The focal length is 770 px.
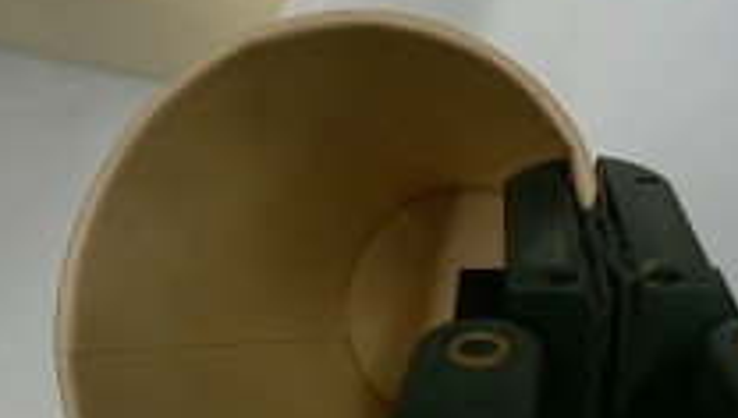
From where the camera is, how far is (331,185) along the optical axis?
0.569ft

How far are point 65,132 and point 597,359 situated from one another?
0.773 feet

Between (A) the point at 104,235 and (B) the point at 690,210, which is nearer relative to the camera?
(A) the point at 104,235

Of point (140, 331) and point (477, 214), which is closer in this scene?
point (140, 331)

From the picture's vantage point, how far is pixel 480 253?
186mm

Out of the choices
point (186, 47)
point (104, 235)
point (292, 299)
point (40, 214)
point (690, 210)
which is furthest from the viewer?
point (40, 214)

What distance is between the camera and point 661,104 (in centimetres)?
22.8

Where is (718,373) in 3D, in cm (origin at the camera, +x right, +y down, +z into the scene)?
(3.2, 1.5, 6.8)

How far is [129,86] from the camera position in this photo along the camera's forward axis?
0.906ft

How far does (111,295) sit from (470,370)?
7.8 cm

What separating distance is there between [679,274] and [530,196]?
0.03 metres

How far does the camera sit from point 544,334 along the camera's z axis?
7.9 centimetres

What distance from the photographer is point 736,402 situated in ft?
0.21

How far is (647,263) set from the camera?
82 mm

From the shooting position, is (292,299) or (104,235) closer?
(104,235)

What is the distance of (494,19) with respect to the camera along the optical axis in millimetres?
249

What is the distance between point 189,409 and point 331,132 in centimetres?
5.8

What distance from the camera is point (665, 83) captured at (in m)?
0.23

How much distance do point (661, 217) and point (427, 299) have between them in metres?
0.10

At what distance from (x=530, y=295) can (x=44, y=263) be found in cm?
22.3

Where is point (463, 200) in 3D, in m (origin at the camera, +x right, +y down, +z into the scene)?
(0.023, -0.002, 0.188)

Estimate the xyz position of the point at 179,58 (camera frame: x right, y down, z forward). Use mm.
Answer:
(-57, -47, 253)

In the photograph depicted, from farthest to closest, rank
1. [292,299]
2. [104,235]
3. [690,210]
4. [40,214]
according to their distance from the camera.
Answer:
[40,214]
[690,210]
[292,299]
[104,235]
